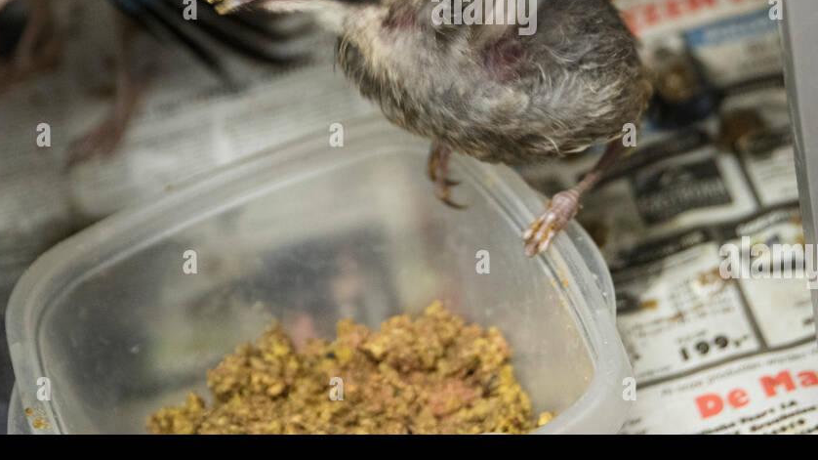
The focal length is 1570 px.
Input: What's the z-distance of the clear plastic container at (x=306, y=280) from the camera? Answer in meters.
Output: Roughly 0.394 meters.
